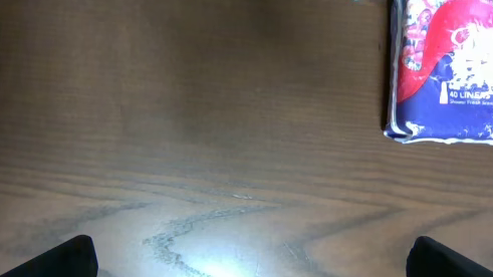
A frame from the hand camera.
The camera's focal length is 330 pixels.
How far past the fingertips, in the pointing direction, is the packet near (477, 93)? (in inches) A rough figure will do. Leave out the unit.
6
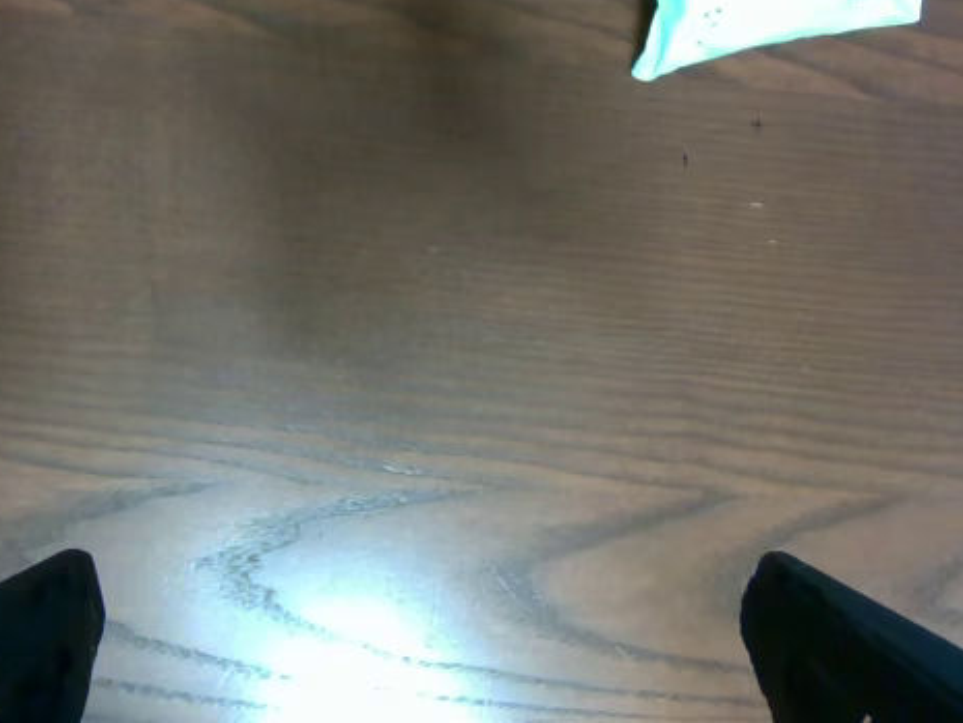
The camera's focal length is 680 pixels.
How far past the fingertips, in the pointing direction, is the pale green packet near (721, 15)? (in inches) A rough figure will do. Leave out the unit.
10
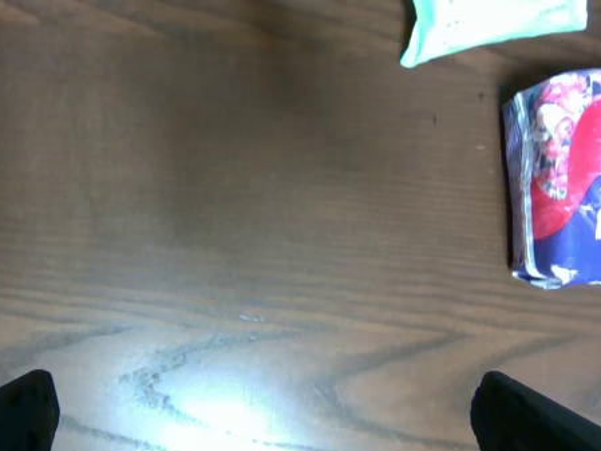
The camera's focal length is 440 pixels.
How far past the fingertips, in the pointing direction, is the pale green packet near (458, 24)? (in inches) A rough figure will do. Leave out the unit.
10
